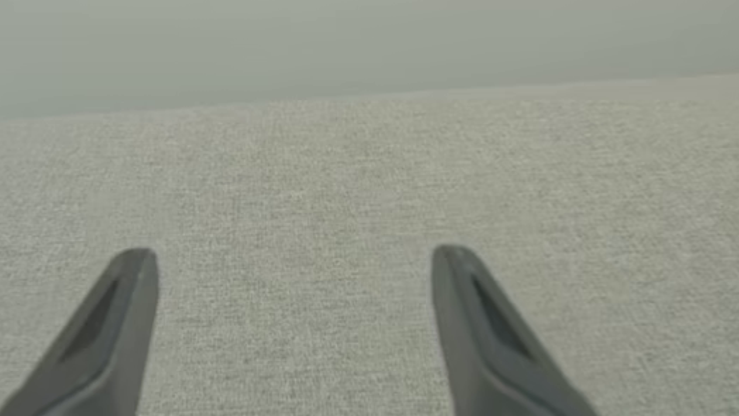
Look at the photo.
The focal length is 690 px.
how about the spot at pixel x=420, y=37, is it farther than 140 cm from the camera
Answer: no
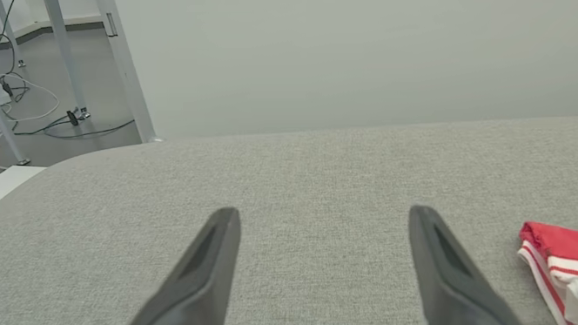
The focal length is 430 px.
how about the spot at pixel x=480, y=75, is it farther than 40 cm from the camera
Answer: yes
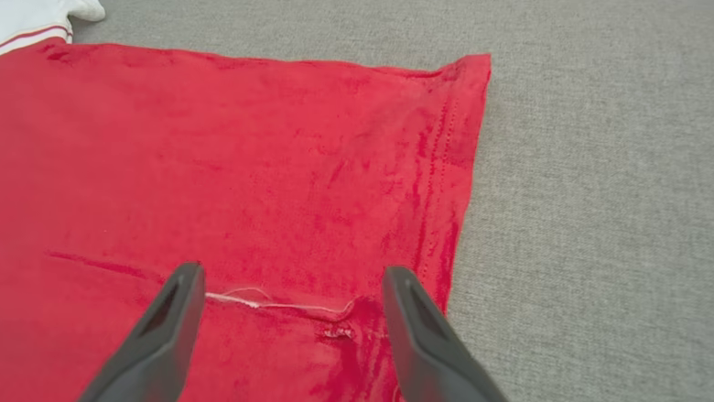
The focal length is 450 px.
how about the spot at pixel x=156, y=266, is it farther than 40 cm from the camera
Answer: no
